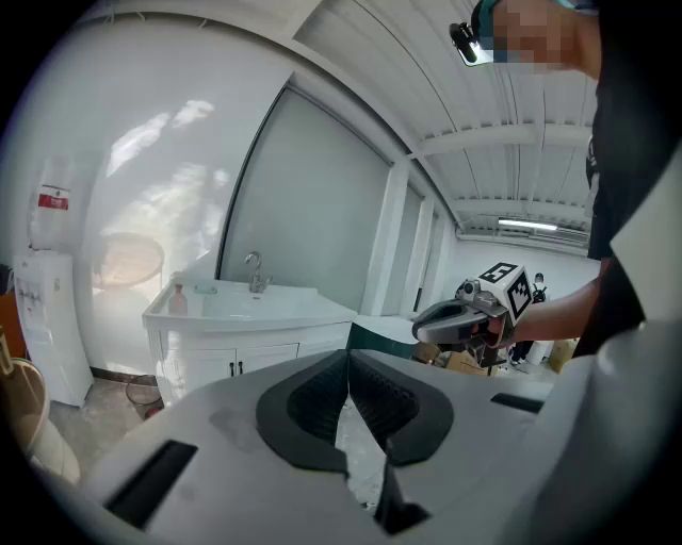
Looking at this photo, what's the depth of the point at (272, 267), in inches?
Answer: 46.5 in
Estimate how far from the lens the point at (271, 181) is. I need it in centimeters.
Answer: 105.5 cm
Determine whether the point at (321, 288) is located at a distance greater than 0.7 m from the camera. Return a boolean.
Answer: true
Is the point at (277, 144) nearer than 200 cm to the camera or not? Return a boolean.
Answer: true
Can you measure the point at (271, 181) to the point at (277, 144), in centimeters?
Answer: 32.5 cm
